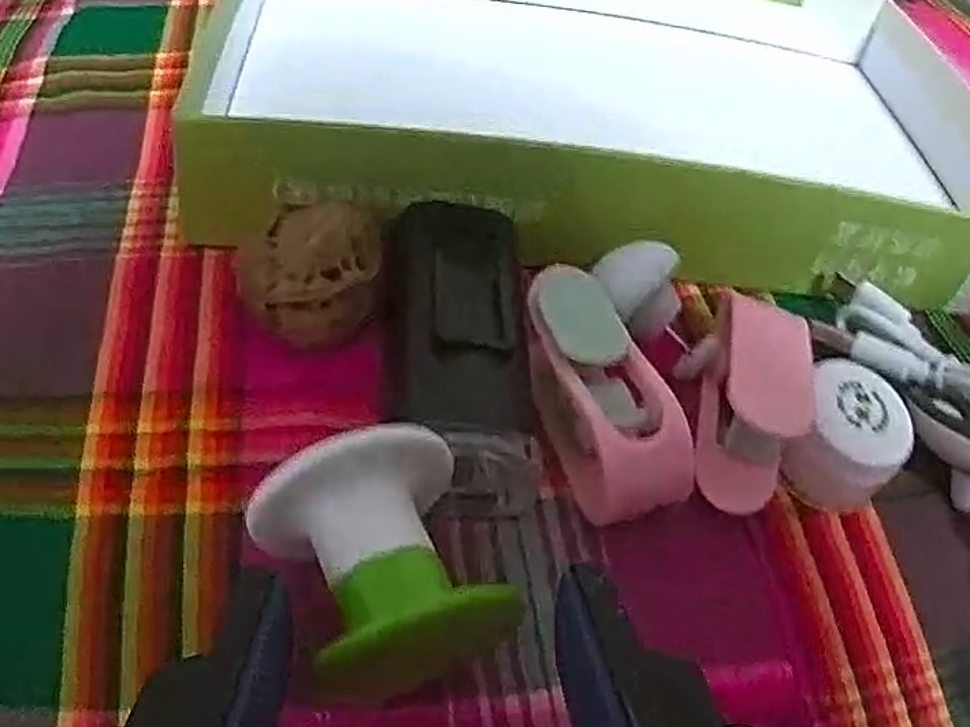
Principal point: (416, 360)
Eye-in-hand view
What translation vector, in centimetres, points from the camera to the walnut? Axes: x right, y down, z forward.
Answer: [-2.0, -1.8, 15.5]
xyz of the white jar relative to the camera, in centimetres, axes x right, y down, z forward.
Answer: [8.8, 0.9, 15.2]
